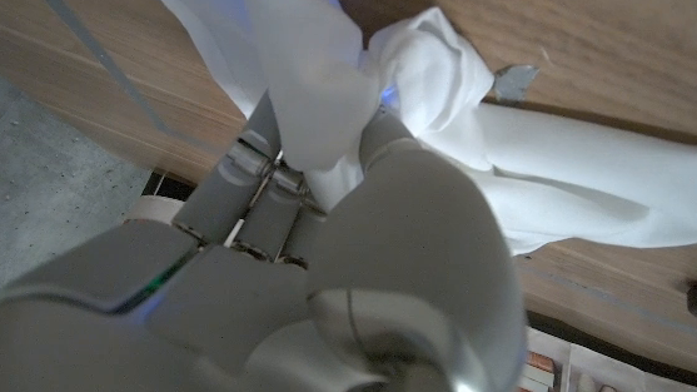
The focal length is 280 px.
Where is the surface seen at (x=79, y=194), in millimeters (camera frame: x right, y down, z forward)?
(-491, -2, 497)

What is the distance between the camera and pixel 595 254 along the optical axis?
0.787ft

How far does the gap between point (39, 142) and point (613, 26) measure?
0.63 m

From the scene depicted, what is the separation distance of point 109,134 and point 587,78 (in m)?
0.54

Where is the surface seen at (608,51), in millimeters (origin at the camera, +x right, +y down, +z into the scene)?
(91, -47, 99)

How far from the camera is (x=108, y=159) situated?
530 millimetres

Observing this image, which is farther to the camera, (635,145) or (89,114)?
(89,114)

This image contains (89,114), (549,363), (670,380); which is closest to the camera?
(89,114)

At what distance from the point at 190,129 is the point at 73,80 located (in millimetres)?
120

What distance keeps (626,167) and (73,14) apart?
323 millimetres

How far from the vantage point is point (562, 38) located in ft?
0.33

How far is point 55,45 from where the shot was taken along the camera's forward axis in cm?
22.2

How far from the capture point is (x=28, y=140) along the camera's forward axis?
15.30 inches

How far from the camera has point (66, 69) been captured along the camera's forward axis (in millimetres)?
256

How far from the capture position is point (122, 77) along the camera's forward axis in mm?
234

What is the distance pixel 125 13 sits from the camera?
0.16 meters

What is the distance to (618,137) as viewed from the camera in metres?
0.12

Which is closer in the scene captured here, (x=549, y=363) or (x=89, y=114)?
(x=89, y=114)

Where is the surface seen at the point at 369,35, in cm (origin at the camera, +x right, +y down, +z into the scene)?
(0.9, -6.1, 11.5)

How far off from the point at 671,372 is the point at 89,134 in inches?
44.40

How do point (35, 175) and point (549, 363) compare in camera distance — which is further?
point (549, 363)

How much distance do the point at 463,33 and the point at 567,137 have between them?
0.210ft

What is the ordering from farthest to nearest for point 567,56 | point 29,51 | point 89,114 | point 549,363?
point 549,363 → point 89,114 → point 29,51 → point 567,56
